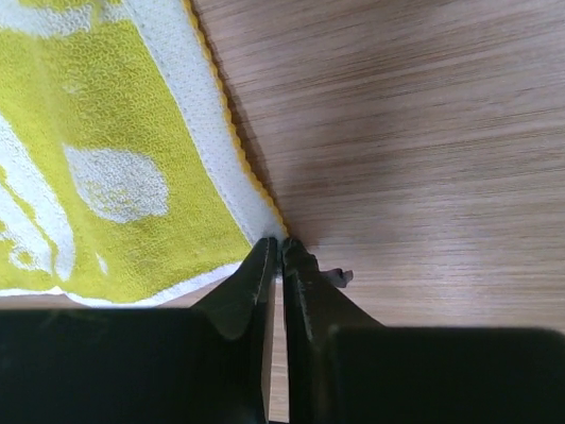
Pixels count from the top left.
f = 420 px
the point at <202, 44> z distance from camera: 10.7 cm
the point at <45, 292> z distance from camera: 22.1 cm
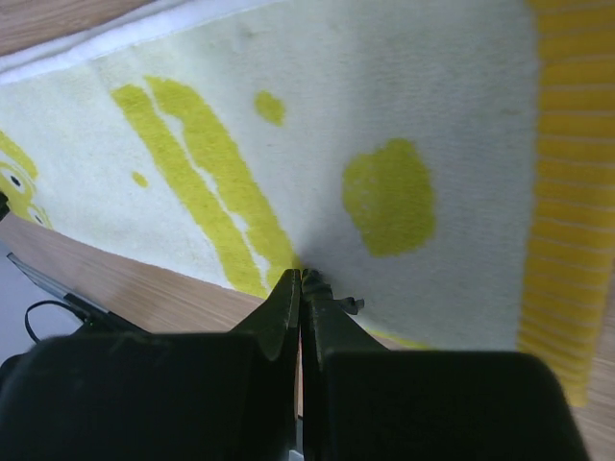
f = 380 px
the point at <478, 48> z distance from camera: 7.1 cm
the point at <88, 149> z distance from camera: 18.7 cm
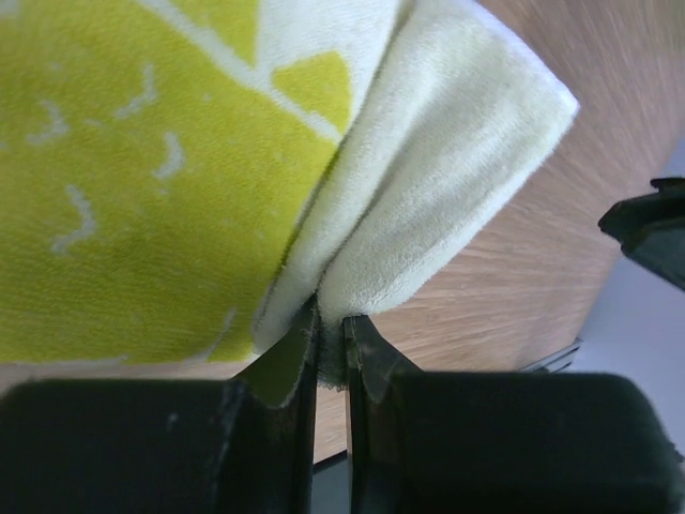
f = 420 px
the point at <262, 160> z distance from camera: 11.7 cm
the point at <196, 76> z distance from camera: 9.7 cm
